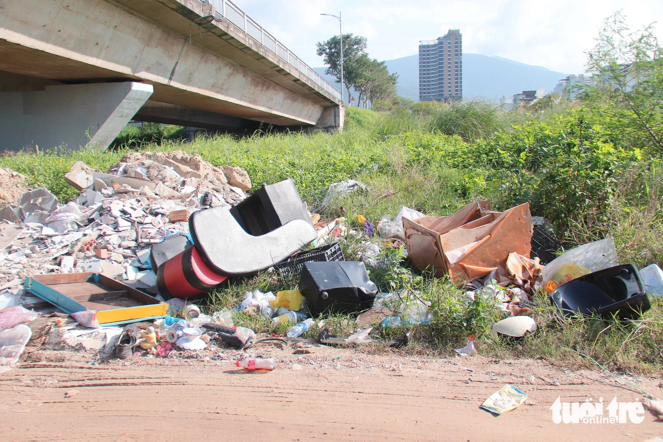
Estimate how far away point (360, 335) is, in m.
2.869
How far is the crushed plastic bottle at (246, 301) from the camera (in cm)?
333.8
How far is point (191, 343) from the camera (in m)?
2.736
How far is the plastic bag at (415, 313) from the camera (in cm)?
301.9
